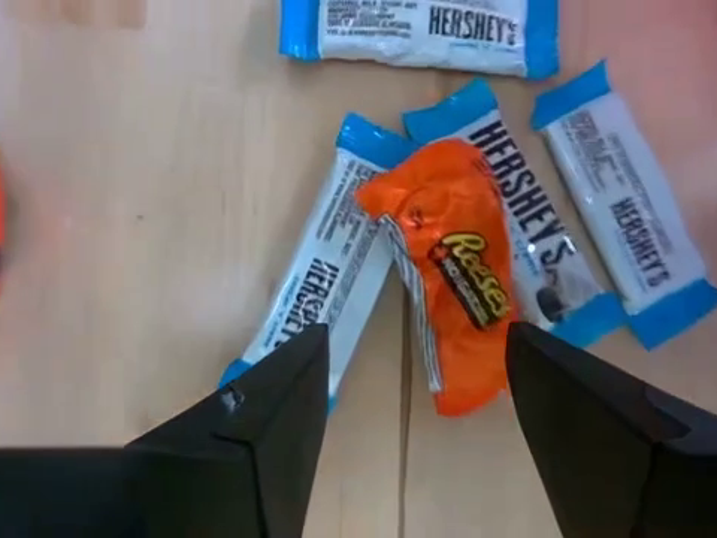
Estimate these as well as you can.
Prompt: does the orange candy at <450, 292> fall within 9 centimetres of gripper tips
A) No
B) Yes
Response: B)

